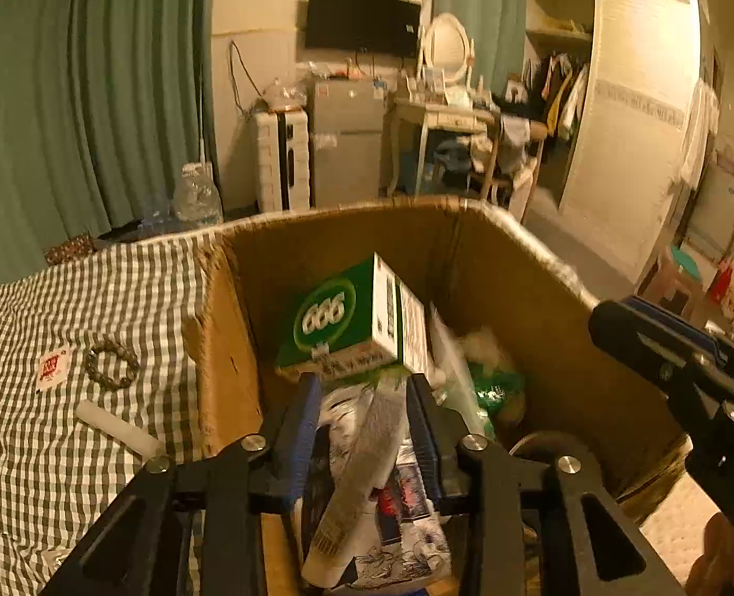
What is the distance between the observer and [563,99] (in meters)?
1.766

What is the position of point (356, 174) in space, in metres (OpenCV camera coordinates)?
(-0.057, -0.706, 1.756)

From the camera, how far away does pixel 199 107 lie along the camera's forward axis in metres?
1.509

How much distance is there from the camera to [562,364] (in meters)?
0.210

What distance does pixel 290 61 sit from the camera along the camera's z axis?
4.935ft

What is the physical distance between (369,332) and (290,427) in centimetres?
11.6

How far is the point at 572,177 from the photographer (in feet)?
6.165

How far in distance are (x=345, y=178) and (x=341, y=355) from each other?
1.694m

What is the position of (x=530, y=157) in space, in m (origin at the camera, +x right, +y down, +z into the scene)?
(0.893, -0.765, 1.483)

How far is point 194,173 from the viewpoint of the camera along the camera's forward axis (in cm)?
129.7

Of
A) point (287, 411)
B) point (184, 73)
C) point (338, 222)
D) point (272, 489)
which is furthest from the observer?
point (184, 73)

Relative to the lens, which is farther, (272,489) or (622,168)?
(622,168)

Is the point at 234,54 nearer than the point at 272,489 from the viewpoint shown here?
No

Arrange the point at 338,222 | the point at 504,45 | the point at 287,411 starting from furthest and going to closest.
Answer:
the point at 504,45, the point at 338,222, the point at 287,411

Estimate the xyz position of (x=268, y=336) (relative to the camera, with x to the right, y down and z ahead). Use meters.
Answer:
(-0.092, 0.036, 0.292)

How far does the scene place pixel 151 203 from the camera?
1721 mm

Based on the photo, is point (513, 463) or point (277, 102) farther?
point (277, 102)

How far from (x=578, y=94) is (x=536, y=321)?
243.1 centimetres

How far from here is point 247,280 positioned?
246 millimetres

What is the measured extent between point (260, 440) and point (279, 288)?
0.648 ft

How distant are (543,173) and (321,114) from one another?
1834 mm

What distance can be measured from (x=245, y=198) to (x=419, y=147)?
3.761 feet

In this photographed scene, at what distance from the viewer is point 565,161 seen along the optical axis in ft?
6.495
